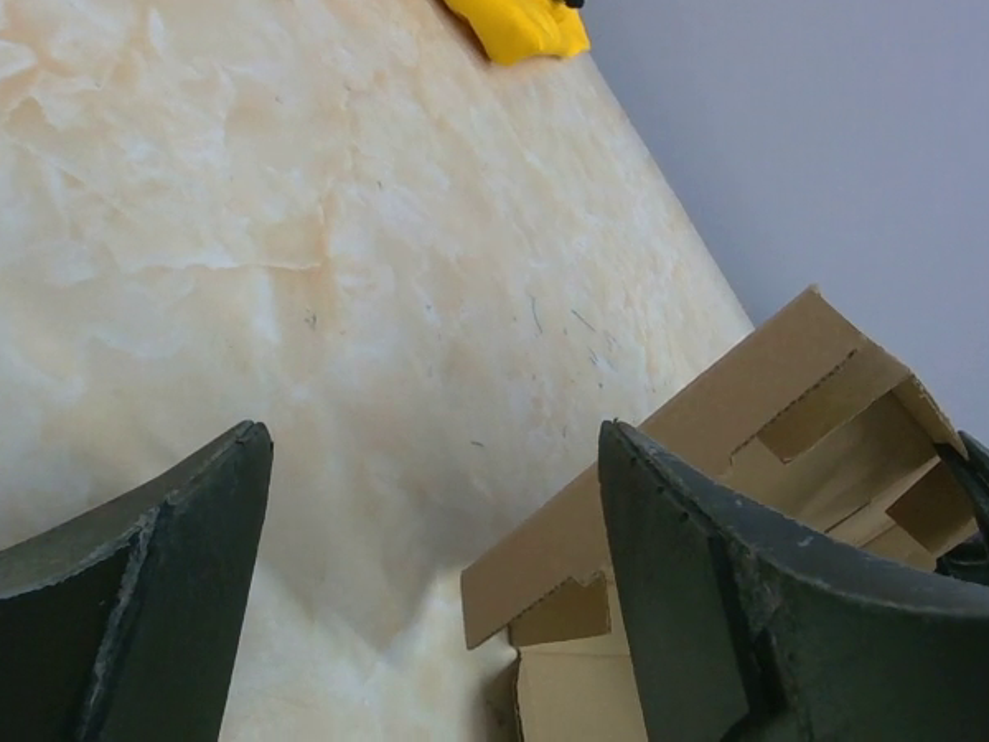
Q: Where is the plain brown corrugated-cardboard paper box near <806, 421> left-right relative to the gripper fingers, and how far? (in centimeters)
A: 9.3 centimeters to the right
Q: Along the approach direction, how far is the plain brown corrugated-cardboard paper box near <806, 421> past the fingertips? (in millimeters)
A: 17 millimeters
